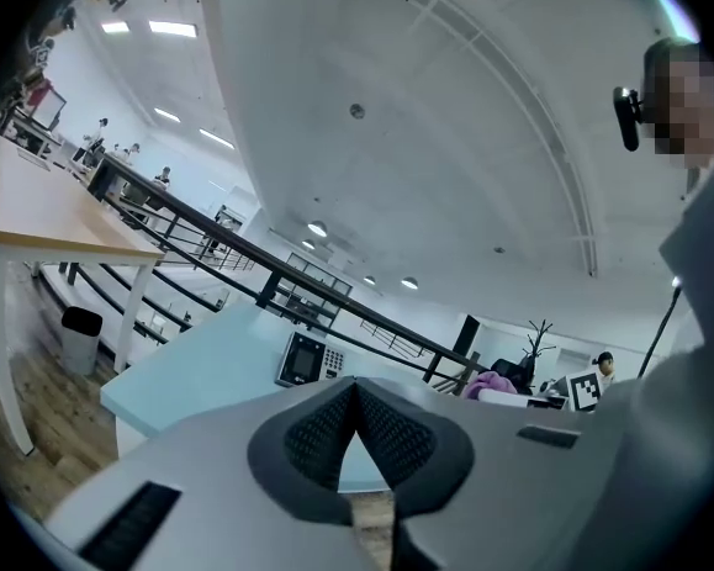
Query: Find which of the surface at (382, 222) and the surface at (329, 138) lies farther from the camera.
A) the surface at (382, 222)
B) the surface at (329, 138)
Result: A
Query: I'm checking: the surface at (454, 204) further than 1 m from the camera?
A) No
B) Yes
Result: B
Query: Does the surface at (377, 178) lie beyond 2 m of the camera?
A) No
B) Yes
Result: B
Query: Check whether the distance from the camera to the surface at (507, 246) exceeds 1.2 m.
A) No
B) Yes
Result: B
